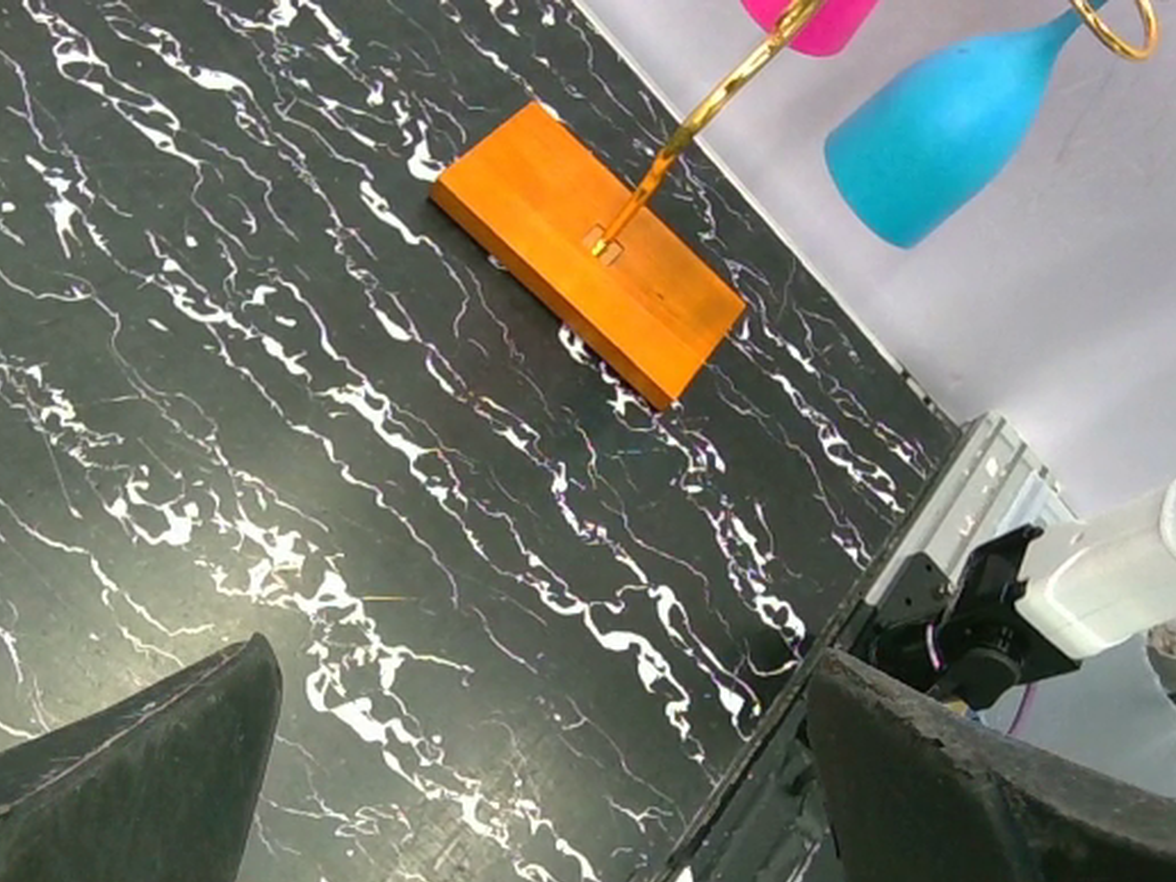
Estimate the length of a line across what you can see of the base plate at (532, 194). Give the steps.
Physical size ≈ 20.7 cm
Edges: (479, 145), (705, 357)
Size in pixels = sqrt((705 - 479)^2 + (357 - 145)^2) = 310 px
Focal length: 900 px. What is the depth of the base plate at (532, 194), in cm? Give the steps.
Depth = focal length * physical size / size in pixels = 900 * 20.7 / 310 = 60.1 cm
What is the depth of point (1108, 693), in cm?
73.3
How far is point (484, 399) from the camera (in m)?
0.554
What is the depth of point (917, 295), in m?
0.745
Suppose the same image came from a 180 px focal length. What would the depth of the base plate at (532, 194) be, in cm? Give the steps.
Depth = focal length * physical size / size in pixels = 180 * 20.7 / 310 = 12.0 cm
